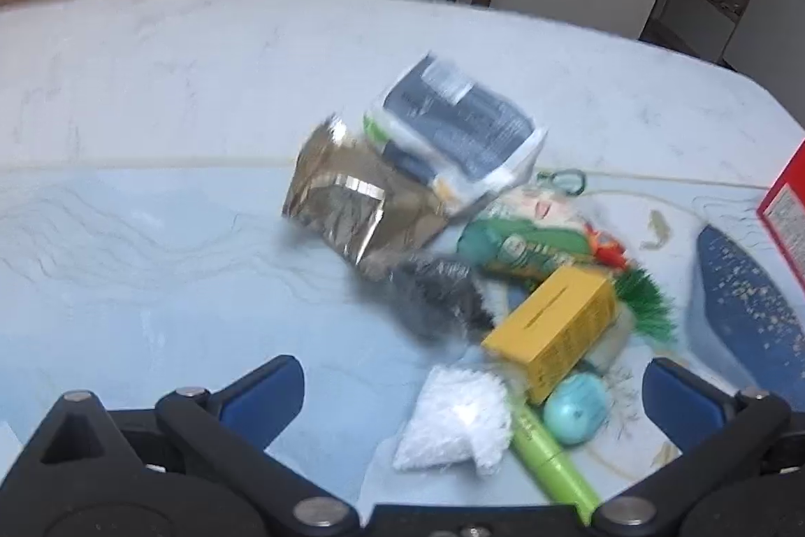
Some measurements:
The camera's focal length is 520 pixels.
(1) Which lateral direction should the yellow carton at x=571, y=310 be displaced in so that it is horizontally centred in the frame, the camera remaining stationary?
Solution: left
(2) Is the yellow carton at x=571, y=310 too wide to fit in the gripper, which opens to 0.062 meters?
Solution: no
